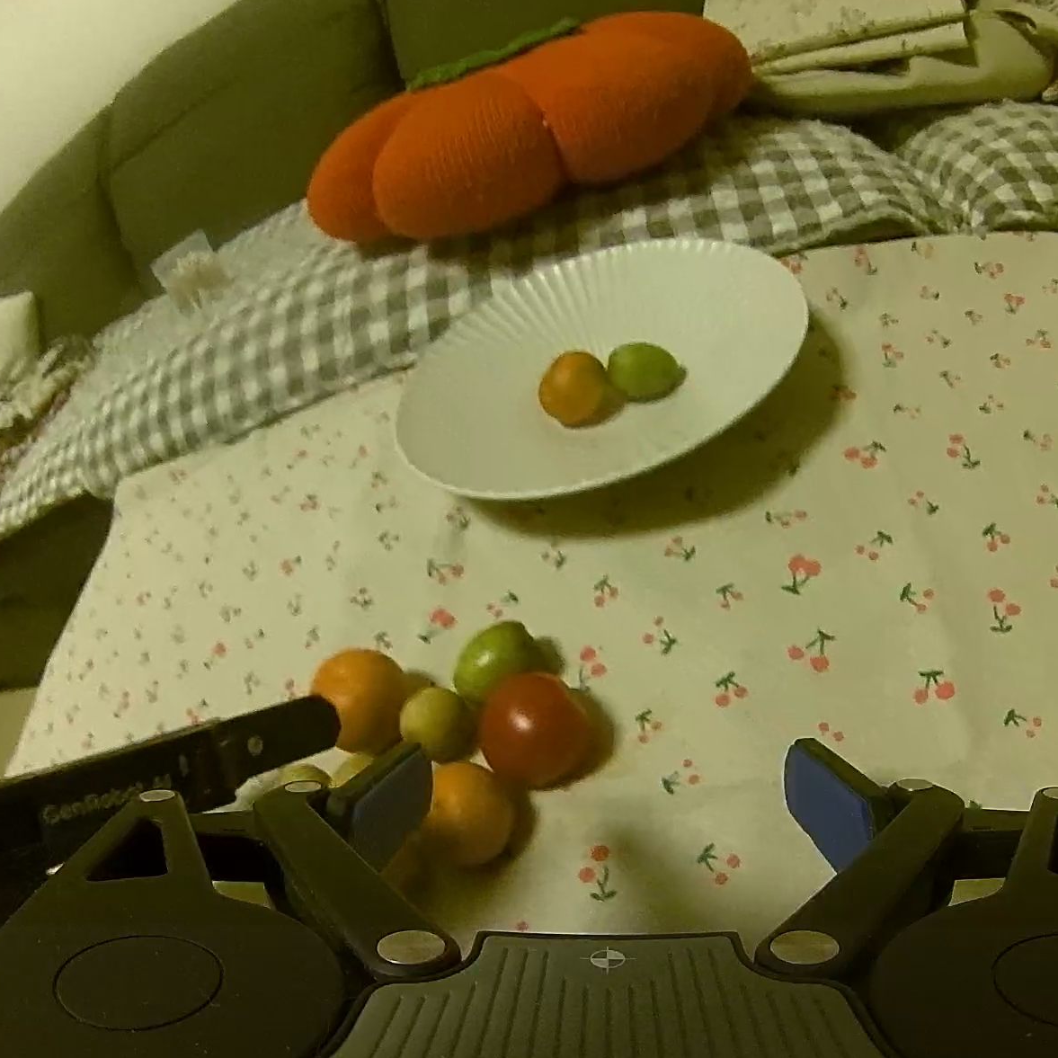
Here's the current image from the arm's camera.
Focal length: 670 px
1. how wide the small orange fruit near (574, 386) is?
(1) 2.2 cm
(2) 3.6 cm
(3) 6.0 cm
(2) 3.6 cm
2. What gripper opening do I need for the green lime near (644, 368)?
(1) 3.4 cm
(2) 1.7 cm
(1) 3.4 cm
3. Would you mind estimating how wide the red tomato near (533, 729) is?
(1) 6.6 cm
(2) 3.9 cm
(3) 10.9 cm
(2) 3.9 cm
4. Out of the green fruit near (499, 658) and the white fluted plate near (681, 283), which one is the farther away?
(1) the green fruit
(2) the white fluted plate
(2) the white fluted plate
